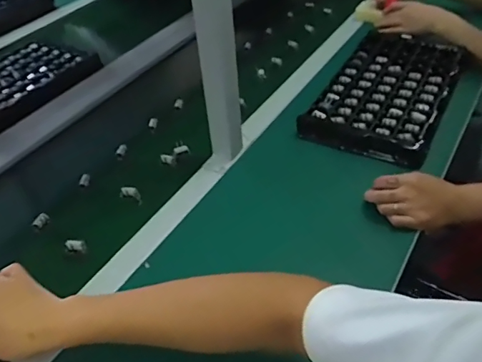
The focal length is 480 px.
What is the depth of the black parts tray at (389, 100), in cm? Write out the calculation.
Edges: (297, 117), (427, 152)
Real size ~ 24.5 cm
Size in pixels = sqrt((427 - 297)**2 + (152 - 117)**2) = 135 px
Depth = focal length * real size / size in pixels = 480 * 24.5 / 135 = 87.1 cm
